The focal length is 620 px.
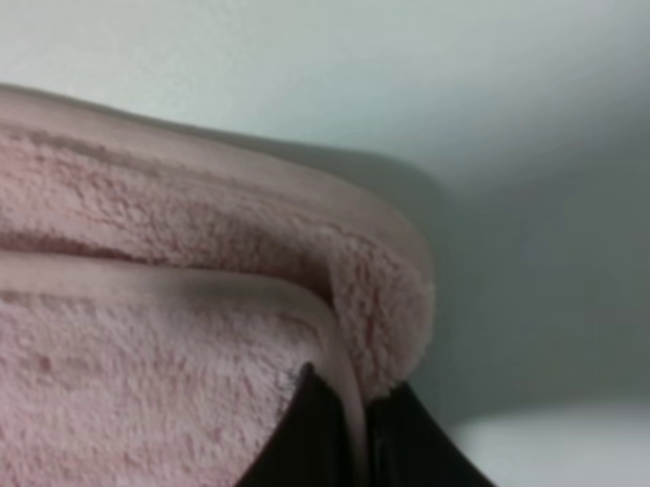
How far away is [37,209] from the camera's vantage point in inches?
4.08

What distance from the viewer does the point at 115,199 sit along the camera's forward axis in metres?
0.102

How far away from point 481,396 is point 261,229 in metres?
0.055

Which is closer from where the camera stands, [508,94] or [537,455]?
[508,94]

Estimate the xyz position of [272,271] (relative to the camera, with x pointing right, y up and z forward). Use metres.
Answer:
(-0.009, -0.004, 0.107)

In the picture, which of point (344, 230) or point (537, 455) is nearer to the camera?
point (344, 230)

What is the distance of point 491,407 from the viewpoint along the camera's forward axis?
122mm

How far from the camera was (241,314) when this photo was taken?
0.347 feet

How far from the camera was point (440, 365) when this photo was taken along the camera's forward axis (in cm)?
11.9

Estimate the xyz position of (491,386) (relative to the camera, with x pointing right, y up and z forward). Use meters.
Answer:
(0.032, -0.027, 0.120)

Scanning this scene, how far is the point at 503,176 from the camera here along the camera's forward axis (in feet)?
0.341

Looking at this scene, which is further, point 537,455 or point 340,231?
point 537,455

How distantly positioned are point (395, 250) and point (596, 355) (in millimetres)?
45

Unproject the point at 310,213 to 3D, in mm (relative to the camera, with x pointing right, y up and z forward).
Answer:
(-3, 5, 101)

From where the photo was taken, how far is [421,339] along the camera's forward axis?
0.107 metres

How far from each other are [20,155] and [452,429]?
9.4cm

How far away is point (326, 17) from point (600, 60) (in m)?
0.043

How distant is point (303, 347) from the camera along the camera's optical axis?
4.16 inches

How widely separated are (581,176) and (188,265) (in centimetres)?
6.8

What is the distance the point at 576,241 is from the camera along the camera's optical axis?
0.352 feet

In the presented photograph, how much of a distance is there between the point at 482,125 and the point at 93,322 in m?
0.074
